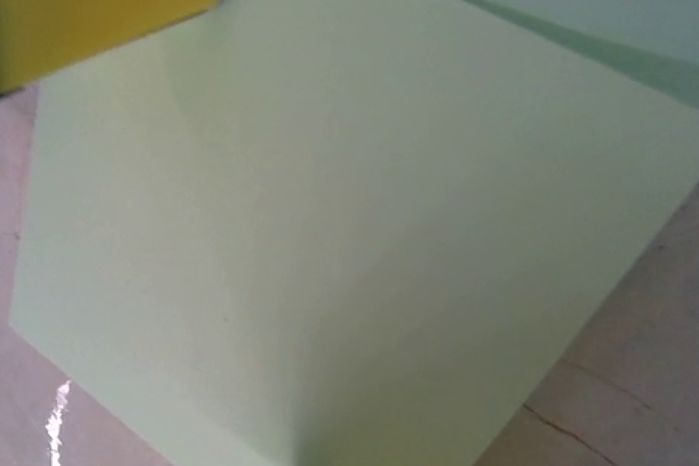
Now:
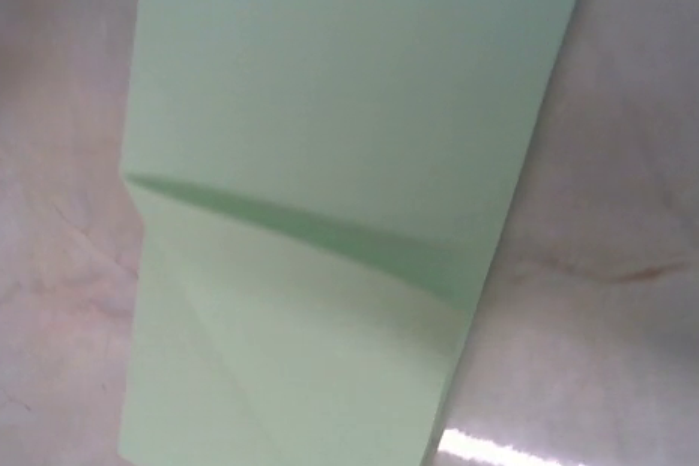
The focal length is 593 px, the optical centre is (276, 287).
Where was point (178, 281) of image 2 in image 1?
[141, 66]
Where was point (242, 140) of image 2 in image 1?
out of view
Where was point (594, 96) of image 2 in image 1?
out of view
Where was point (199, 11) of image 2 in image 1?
out of view
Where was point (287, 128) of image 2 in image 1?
out of view
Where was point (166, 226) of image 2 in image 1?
out of view
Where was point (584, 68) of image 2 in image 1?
out of view
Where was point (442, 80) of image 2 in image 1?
out of view
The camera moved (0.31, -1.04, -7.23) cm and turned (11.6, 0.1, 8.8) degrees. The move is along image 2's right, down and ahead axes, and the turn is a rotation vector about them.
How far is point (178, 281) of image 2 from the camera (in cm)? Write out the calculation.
Same point in image 1: (141, 66)
Lens distortion: small
With the camera's turn undone = (141, 66) rotated by (-11.6, -0.1, -8.8) degrees = (125, 216)
Shift in y = 216 − 281 = -65 px
Pixels from centre = 216 − 287 = -71 px
Depth = (focal length × move down − pixels from centre × move ahead) ÷ shift = (593 × (-1.04) − (-71) × (-7.23)) ÷ (-65) = (-616.72 − 513.33) ÷ (-65) = -1130.05 ÷ (-65) = 17.4 cm
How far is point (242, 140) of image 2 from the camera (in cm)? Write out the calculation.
Same point in image 1: out of view, so can't triangulate
Estimated depth ≈ 15.1 cm
